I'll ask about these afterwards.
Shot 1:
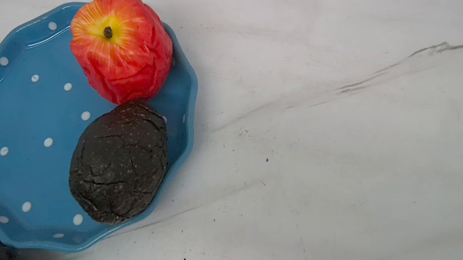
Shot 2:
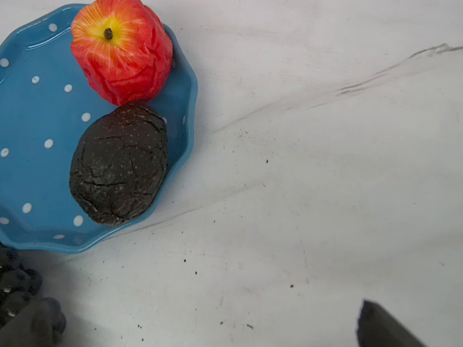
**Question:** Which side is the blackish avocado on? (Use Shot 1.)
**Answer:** left

